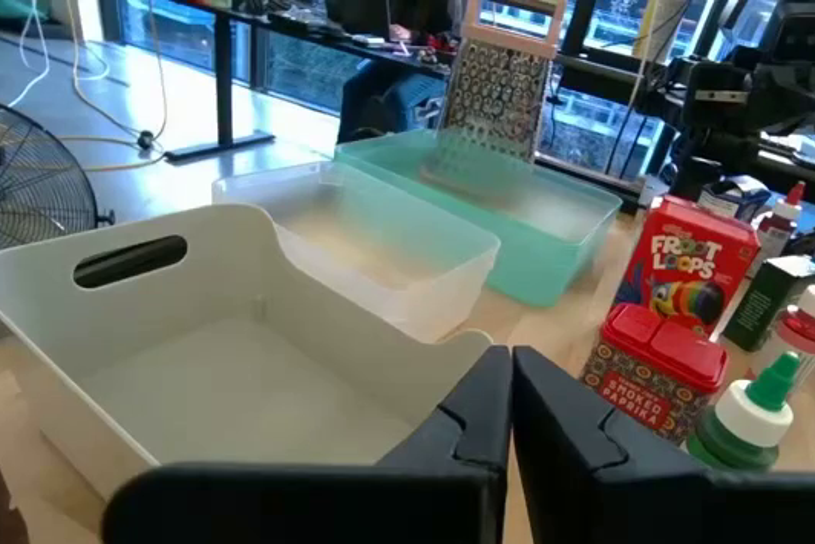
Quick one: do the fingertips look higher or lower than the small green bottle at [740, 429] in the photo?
Higher
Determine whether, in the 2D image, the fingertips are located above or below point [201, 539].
Above
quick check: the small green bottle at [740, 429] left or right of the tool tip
Right
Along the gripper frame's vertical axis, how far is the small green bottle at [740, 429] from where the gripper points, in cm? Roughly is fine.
8 cm down
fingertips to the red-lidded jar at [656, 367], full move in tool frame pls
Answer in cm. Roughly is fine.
9 cm to the right, 7 cm down and 13 cm forward
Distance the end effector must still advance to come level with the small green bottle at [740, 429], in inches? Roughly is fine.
3 in
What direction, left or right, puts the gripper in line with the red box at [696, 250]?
Right
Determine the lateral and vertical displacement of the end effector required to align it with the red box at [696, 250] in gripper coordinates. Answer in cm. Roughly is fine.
15 cm to the right and 4 cm down
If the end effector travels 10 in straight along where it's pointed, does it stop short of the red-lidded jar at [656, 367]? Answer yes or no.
No
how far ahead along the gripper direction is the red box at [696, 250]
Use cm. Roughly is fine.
23 cm
